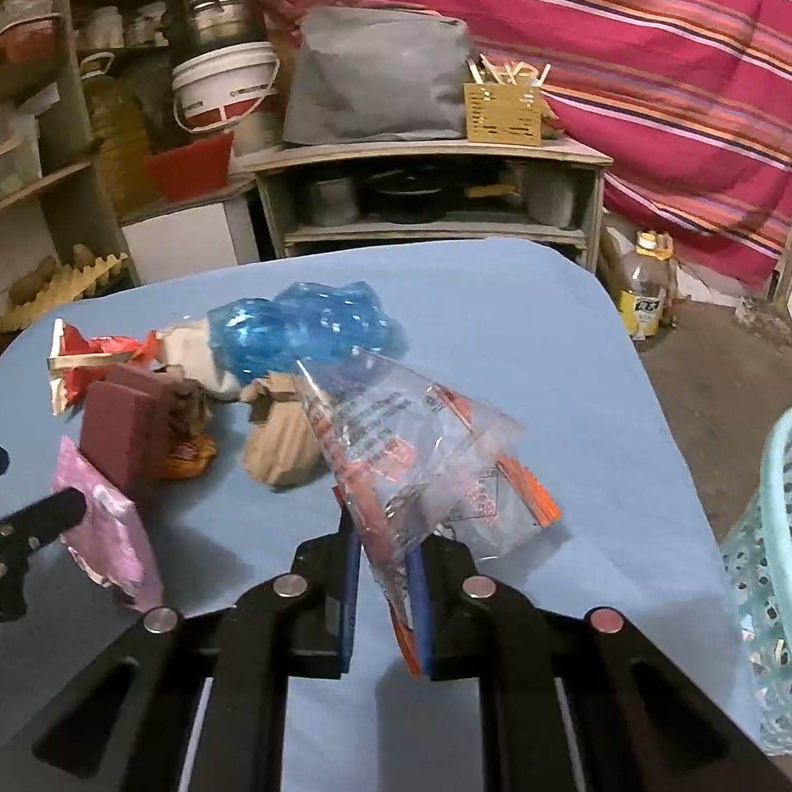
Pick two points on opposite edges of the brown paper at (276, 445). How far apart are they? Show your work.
Real size: about 6.0 cm
Endpoints: (251, 382), (293, 485)
Apparent size = sqrt((293 - 251)^2 + (485 - 382)^2) = 111 px
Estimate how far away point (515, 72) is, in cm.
62.5
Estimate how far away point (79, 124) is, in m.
0.596
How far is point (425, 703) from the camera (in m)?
0.128
